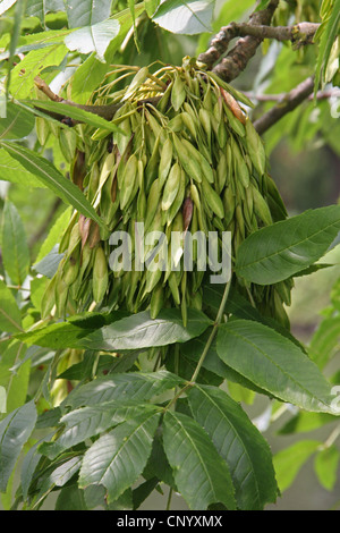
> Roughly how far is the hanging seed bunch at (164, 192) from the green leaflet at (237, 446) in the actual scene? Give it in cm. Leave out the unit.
15.9
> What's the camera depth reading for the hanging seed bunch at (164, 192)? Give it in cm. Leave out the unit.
61.7
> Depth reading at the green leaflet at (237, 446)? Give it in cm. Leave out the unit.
57.5
